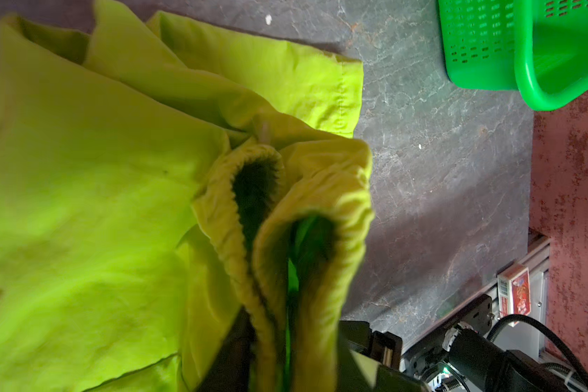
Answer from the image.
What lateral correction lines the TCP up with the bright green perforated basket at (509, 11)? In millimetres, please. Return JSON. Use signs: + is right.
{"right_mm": 208}

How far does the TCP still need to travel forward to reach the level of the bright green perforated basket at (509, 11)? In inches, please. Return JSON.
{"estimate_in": 7.6}

